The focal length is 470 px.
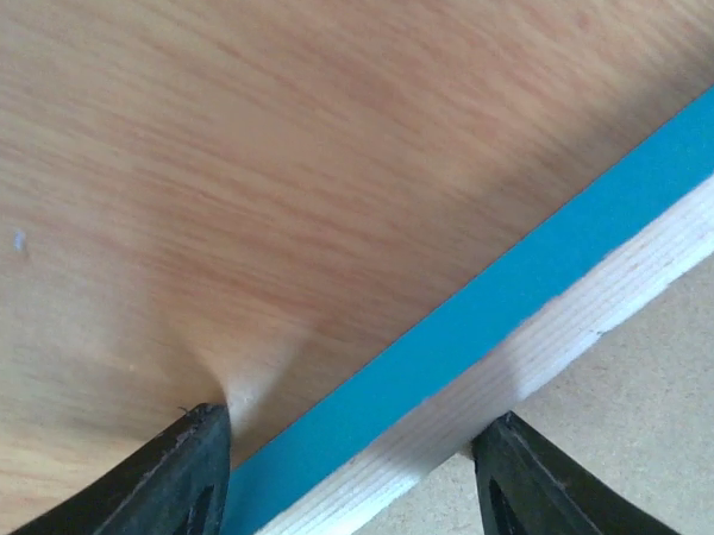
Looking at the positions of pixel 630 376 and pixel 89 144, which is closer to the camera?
pixel 89 144

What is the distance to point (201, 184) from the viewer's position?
0.263 ft

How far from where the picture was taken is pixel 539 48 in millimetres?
85

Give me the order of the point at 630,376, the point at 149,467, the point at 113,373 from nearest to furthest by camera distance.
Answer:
the point at 149,467 < the point at 113,373 < the point at 630,376

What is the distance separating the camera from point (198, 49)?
2.88 inches

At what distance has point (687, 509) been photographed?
13.5 centimetres

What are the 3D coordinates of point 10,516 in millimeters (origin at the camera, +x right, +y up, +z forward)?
(-71, -51, 93)

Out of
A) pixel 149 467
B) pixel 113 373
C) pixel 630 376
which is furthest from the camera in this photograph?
pixel 630 376

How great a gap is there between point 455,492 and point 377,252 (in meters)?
0.064

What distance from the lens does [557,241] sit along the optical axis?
3.52 inches

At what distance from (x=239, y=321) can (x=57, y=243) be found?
34 millimetres

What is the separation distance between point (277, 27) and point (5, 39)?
4.0cm

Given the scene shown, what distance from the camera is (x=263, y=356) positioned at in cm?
9.3

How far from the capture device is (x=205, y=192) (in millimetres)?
81

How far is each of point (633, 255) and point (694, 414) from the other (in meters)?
0.072

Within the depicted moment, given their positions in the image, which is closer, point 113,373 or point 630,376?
point 113,373

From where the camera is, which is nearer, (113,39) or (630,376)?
(113,39)

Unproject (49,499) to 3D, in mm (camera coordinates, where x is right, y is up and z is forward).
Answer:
(-63, -48, 94)

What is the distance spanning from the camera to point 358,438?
0.085 metres

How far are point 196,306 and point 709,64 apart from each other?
4.37 inches

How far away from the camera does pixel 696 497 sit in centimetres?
13.4

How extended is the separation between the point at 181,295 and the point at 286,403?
0.032 metres

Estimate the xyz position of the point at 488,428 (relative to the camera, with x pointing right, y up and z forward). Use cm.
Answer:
(2.6, -3.2, 9.2)
